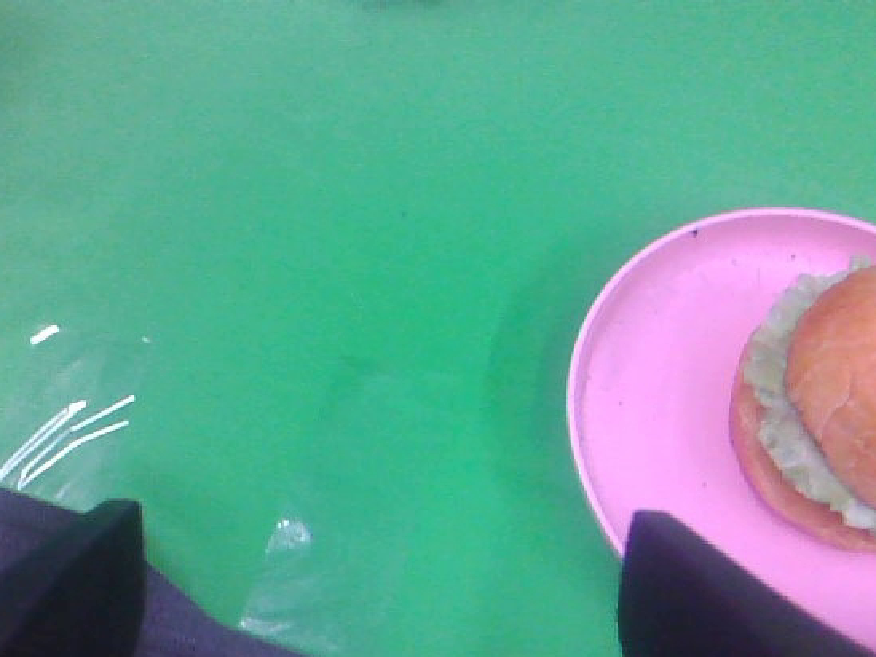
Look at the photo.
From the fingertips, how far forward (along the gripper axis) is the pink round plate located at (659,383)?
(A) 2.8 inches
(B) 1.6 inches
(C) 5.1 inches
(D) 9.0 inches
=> (D)
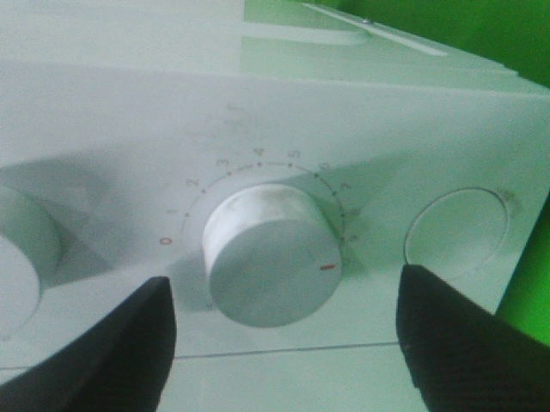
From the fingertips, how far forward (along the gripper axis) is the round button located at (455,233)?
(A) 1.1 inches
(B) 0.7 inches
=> (B)
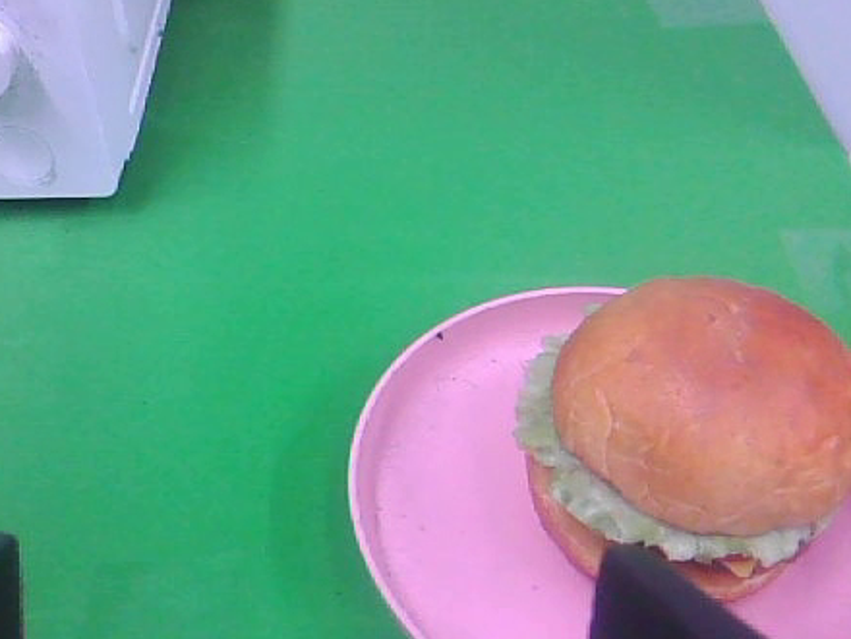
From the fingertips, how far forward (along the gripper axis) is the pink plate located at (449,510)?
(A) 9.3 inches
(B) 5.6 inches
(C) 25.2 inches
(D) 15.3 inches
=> (A)
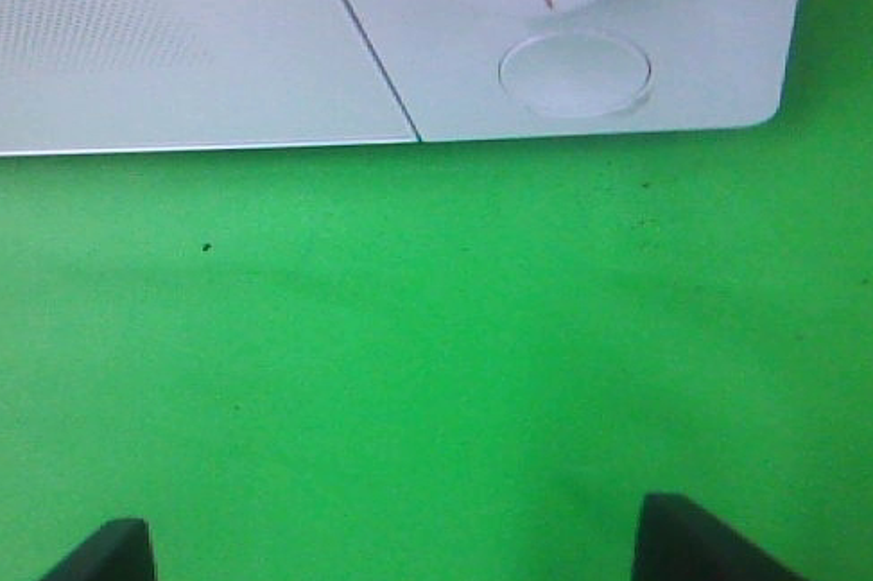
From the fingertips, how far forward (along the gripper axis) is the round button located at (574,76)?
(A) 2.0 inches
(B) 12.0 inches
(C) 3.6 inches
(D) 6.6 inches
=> (C)
